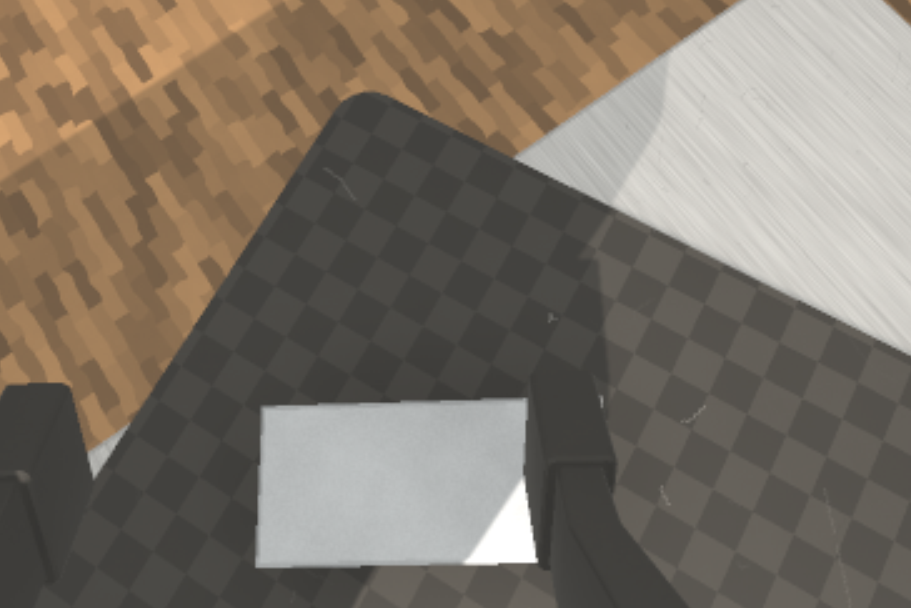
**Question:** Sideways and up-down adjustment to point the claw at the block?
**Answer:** Right by 1.3 cm, down by 7.8 cm.

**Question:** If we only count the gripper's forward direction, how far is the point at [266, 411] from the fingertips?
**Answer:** 7.7 cm.

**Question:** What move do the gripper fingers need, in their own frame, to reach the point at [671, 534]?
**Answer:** Right by 9.7 cm, down by 12.1 cm, forward by 7.8 cm.

